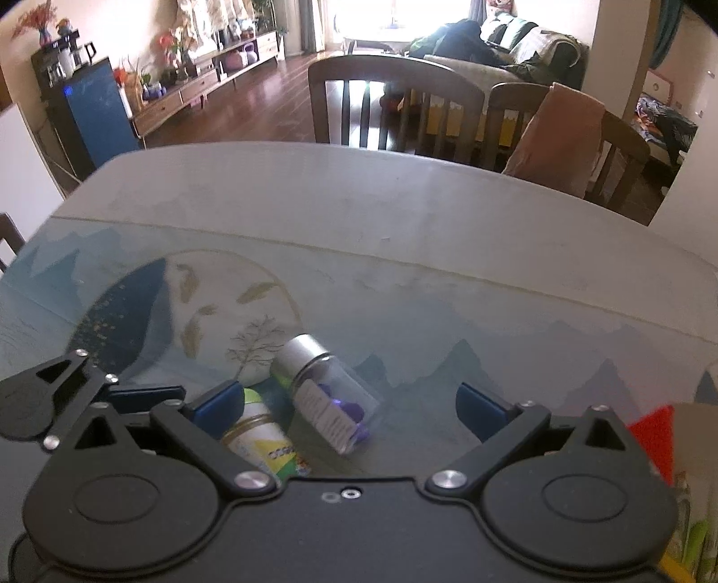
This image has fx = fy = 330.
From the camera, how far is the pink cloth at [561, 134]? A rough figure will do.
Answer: 0.60m
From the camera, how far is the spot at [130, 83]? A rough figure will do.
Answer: 1.68m
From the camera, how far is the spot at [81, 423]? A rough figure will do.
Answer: 0.06m
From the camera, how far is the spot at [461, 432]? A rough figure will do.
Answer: 0.20m
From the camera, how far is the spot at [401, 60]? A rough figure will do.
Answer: 0.62m
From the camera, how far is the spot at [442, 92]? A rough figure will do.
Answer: 0.62m
